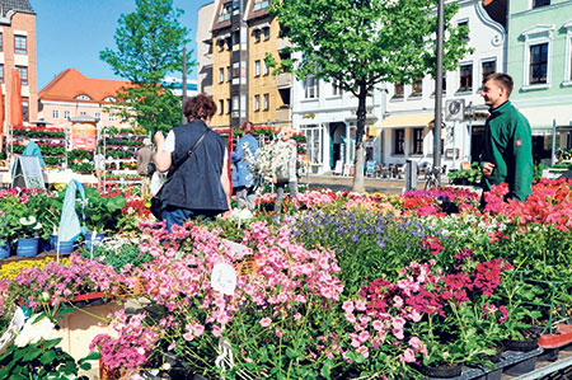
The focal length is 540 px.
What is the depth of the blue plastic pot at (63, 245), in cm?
523.4
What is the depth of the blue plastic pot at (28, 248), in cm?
551.6
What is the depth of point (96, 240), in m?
5.457
